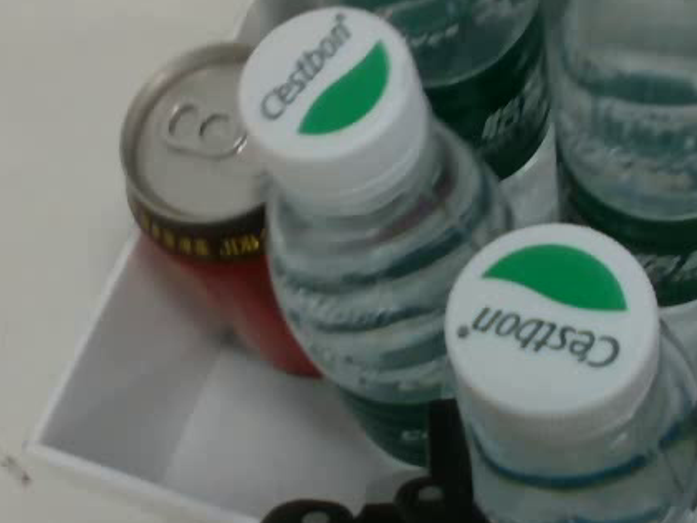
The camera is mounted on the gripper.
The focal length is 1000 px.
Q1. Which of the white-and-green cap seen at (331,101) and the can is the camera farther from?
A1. The can.

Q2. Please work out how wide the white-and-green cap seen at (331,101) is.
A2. 3 centimeters.

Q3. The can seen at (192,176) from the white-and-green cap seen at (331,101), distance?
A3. 9 centimeters.

